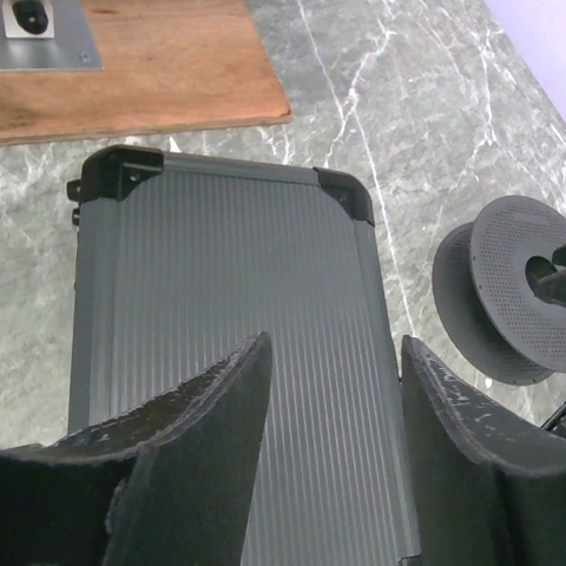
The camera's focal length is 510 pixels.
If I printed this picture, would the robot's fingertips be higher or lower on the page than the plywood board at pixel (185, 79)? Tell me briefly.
The robot's fingertips are lower in the picture.
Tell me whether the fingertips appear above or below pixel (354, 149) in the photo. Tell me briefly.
In the photo, the fingertips are below pixel (354, 149).
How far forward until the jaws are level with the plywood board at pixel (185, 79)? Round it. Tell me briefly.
The gripper's remaining advance to be level with the plywood board at pixel (185, 79) is 38cm.
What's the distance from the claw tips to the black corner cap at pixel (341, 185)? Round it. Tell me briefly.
Measured from the fingertips, the black corner cap at pixel (341, 185) is 27cm away.
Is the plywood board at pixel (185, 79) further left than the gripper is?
yes
